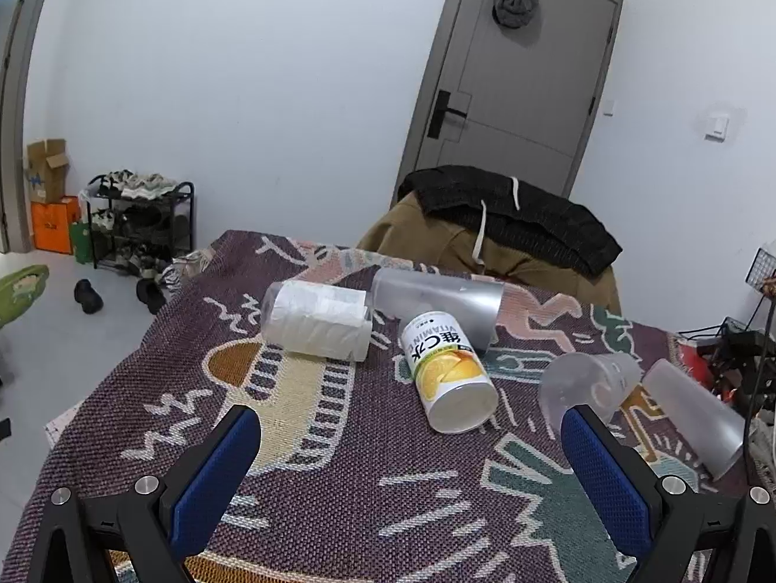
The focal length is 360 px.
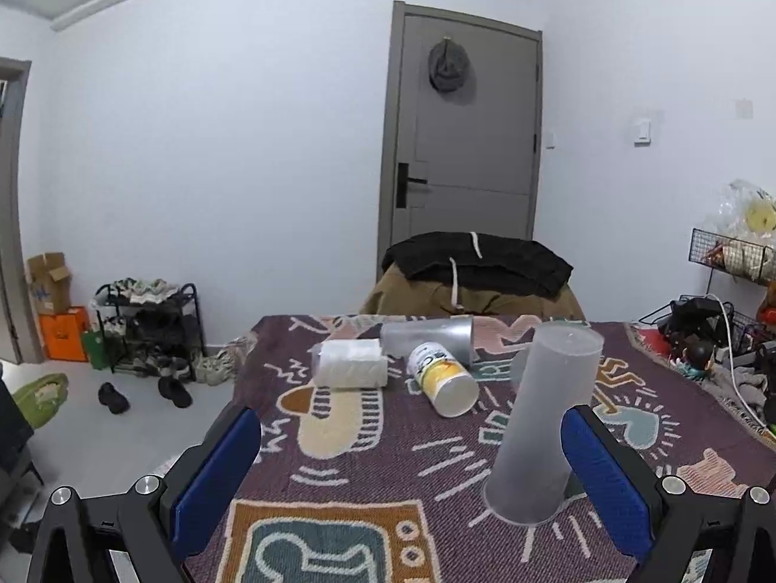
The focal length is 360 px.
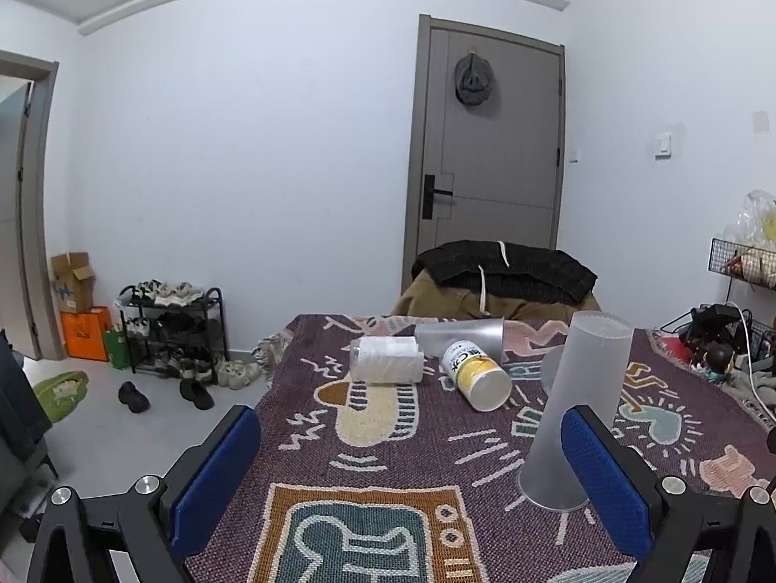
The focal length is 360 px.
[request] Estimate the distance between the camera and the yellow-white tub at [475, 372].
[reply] 460 mm.
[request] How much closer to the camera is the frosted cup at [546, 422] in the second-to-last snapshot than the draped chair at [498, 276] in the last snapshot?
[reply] 678 mm.
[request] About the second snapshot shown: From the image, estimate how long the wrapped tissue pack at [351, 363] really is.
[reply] 103 mm.
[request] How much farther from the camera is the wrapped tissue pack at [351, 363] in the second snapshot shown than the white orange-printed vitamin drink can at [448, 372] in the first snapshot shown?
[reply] 194 mm.
